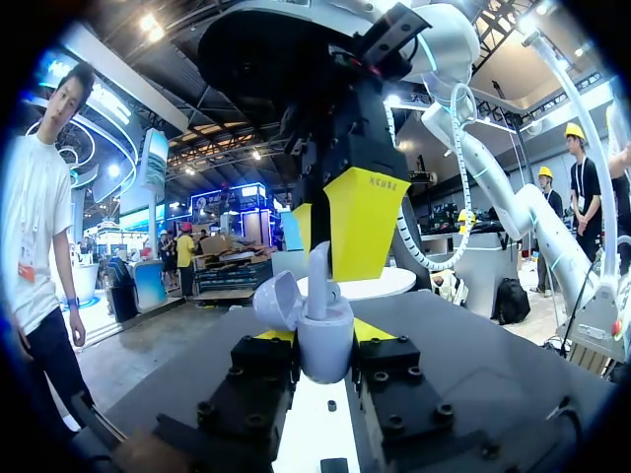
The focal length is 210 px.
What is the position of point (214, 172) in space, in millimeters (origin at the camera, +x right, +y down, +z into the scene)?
(-3591, -2218, 5798)

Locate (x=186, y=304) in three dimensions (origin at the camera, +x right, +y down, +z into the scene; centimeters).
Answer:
(-238.1, 108.1, 288.3)

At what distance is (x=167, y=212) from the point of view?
5150 millimetres

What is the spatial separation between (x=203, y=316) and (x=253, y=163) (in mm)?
5297

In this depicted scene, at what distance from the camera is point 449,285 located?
4.195 ft

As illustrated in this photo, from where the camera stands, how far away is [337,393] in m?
0.217

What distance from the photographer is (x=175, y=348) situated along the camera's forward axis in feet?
4.527

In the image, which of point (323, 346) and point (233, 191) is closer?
point (323, 346)

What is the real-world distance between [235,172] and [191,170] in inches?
58.37

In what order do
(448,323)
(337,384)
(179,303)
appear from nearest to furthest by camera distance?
(337,384) < (448,323) < (179,303)

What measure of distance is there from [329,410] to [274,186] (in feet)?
21.885

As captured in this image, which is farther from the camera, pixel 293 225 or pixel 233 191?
pixel 233 191

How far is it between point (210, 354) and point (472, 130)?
5261 millimetres

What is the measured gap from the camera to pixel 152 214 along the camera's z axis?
261.5 cm

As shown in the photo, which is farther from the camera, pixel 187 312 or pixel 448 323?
pixel 187 312

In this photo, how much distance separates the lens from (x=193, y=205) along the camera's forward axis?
17.528 feet

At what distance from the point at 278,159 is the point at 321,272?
6.935 metres

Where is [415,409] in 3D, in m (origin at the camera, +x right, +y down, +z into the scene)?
(0.029, 0.054, 0.045)

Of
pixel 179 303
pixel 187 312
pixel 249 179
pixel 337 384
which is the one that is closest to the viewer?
pixel 337 384

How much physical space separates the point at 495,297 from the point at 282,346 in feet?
6.987

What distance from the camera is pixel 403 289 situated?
2.650 ft

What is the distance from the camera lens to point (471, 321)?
0.349m

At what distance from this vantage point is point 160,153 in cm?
242.6
